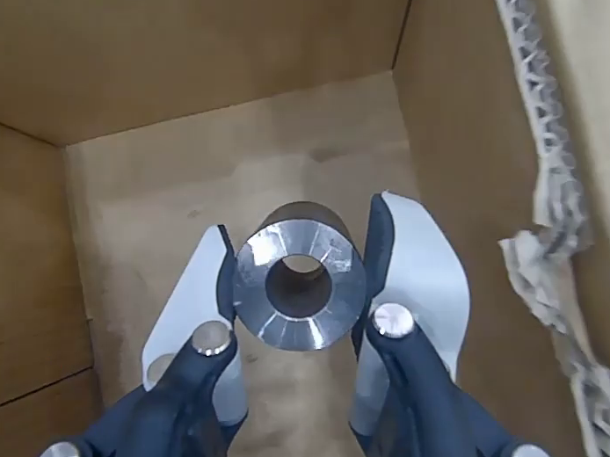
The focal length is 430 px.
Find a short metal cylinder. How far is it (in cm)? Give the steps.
Pixel: (302, 243)
Endpoints: (235, 275), (365, 275)
Apparent size = 365 - 235 = 130 px
Actual size ~ 3.4 cm
Depth = focal length * actual size / apparent size = 430 * 3.4 / 130 = 11.2 cm
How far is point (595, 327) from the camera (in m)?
0.114
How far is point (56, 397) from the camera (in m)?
0.232
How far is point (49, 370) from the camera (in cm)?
23.2
